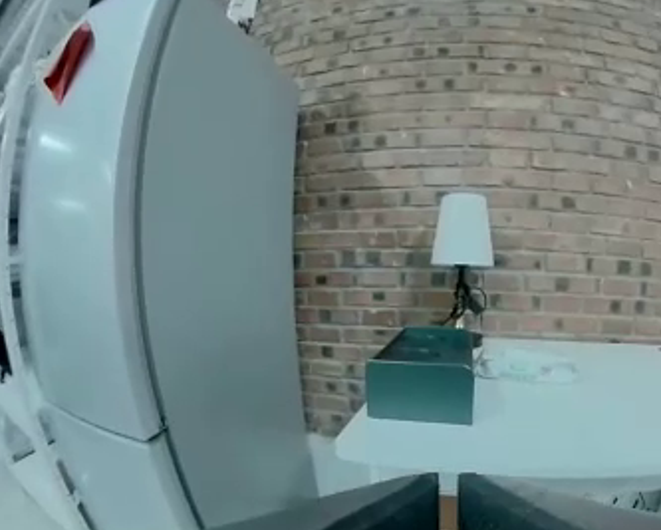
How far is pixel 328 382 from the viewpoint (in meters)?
0.995

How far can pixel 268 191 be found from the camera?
857mm

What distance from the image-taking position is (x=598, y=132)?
647mm

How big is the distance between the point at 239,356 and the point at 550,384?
0.680m

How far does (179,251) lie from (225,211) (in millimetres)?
152

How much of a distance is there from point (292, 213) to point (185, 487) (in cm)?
81.1

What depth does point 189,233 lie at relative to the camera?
2.007 feet

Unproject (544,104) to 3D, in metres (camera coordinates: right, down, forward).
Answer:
(0.584, -0.525, 0.720)

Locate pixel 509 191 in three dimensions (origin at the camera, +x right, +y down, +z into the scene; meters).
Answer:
(0.488, -0.234, 0.761)

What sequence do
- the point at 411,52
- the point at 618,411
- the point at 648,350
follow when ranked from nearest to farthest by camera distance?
the point at 618,411 → the point at 648,350 → the point at 411,52

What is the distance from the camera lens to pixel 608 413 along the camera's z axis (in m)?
0.257

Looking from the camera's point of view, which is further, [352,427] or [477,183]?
[477,183]

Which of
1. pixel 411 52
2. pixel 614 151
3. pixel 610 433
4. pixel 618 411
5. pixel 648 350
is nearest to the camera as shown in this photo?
pixel 610 433

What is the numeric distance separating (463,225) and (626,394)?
518 millimetres

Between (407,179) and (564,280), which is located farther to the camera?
(407,179)

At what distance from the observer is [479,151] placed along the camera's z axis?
80.1 cm

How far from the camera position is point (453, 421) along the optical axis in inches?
12.63

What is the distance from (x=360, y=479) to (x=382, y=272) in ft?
2.470

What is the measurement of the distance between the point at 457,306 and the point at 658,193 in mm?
739

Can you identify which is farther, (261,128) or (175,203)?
(261,128)

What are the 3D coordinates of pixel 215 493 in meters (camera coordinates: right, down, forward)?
(-0.291, 0.470, 0.567)

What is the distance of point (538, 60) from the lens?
2.387ft

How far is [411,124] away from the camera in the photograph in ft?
2.909
